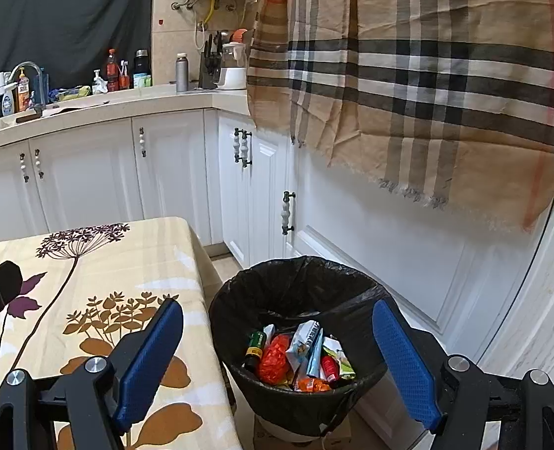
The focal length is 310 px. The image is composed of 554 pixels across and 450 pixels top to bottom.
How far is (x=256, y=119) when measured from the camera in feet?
2.077

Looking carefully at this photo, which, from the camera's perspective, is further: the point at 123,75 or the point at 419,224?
the point at 123,75

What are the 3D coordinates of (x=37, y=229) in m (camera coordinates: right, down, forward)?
(-1.001, 0.021, 0.989)

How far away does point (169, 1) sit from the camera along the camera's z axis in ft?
4.203

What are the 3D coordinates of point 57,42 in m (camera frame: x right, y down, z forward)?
(-1.204, -0.995, 1.122)

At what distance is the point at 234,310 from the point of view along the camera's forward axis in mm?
464

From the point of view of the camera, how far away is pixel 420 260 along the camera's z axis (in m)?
0.442

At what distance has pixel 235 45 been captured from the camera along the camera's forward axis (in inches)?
48.75

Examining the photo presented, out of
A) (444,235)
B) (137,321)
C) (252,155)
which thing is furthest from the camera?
(252,155)

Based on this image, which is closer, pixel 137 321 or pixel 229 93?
pixel 137 321

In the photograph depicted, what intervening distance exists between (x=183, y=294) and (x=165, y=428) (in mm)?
164

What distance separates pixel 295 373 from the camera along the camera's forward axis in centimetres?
42.8

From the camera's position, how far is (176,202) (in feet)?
4.164

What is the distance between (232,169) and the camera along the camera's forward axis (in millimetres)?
1135

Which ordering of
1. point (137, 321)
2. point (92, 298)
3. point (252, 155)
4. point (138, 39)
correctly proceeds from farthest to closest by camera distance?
1. point (138, 39)
2. point (252, 155)
3. point (92, 298)
4. point (137, 321)

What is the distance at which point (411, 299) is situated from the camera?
0.475 metres

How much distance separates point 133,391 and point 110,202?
1245mm

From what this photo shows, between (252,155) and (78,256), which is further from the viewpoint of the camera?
(252,155)

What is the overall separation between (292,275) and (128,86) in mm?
1531

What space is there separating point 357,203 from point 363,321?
22.0 centimetres

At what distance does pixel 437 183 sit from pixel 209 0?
65.84 inches

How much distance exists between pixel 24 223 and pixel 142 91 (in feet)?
3.090

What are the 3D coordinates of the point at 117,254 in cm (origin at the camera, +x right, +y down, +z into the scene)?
(-22.8, 4.3, 39.2)
